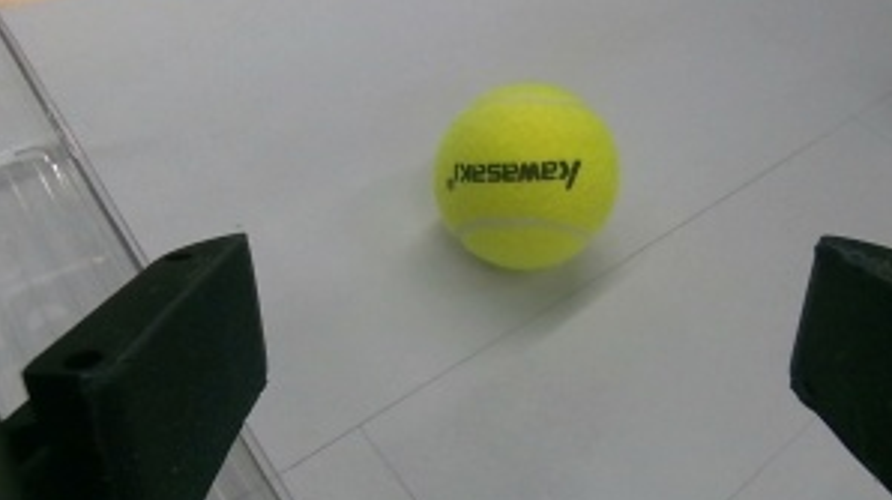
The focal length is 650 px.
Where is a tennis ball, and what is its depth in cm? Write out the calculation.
Location: (525, 160)
Edge pixels: (435, 176), (618, 176)
Span in the image = 618 - 435 = 183 px
Physical span ≈ 6.3 cm
Depth = focal length · physical span / span in the image = 650 · 6.3 / 183 = 22.4 cm
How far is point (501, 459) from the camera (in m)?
0.21
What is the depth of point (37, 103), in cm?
28.4
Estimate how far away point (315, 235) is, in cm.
25.6
